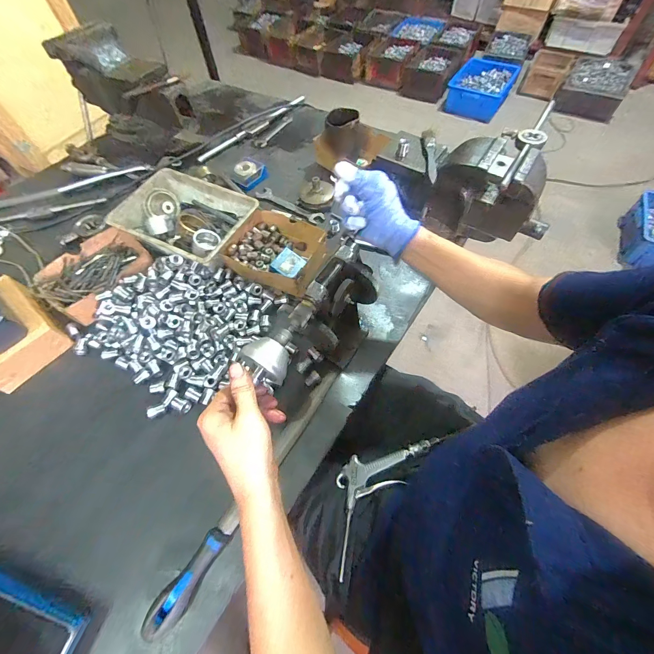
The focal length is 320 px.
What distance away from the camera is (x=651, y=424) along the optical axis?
17.1cm

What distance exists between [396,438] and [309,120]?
856 mm

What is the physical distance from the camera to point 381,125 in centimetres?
227.0

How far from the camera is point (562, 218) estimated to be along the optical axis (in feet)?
5.289

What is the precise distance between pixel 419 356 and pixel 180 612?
3.254ft

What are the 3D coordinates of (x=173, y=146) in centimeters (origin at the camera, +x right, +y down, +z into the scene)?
(-42.1, -49.4, 86.4)

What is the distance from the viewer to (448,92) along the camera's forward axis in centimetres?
199.6

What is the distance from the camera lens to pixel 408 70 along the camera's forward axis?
209.3 centimetres

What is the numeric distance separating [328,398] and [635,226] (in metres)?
1.627

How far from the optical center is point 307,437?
18.03 inches

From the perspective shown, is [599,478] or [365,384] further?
[365,384]

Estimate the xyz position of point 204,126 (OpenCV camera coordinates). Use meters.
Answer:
(-0.340, -0.556, 0.873)

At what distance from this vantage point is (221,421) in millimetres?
288

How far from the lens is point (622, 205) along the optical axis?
5.245 ft

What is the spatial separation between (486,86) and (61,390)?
101.18 inches

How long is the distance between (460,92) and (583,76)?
2.372 feet

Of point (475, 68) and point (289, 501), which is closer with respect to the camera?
point (289, 501)

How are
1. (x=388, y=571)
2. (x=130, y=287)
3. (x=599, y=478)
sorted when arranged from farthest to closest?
(x=130, y=287), (x=388, y=571), (x=599, y=478)

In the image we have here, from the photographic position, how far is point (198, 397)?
47.1cm

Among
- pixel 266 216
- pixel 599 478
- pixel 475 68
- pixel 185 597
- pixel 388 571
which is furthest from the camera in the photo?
pixel 475 68

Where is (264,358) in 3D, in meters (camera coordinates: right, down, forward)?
(-0.062, 0.032, 0.313)

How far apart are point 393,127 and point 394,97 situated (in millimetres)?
211

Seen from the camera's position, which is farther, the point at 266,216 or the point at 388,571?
the point at 266,216
